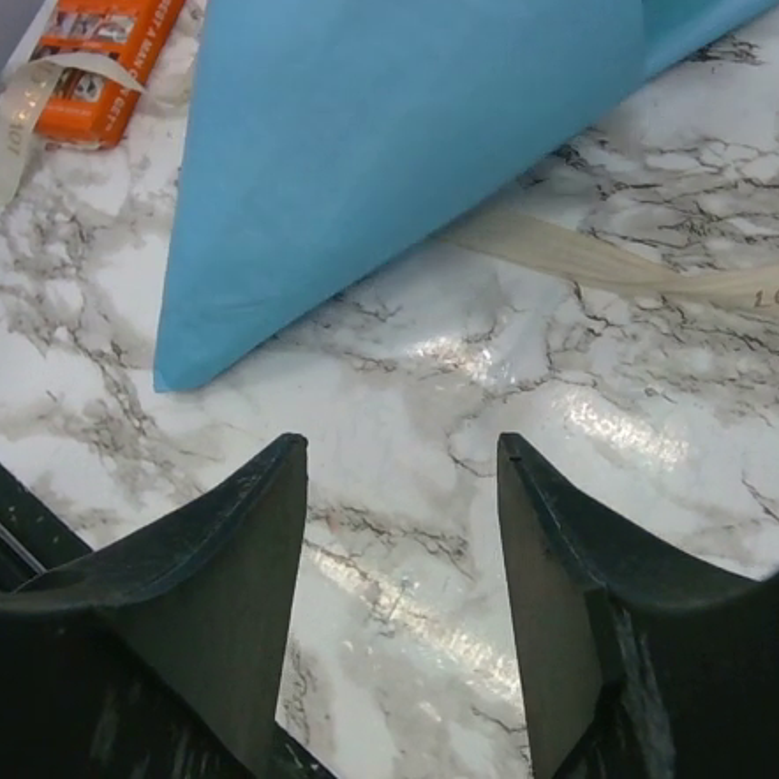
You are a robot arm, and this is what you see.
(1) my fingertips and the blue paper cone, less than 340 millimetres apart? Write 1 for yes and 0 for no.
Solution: 1
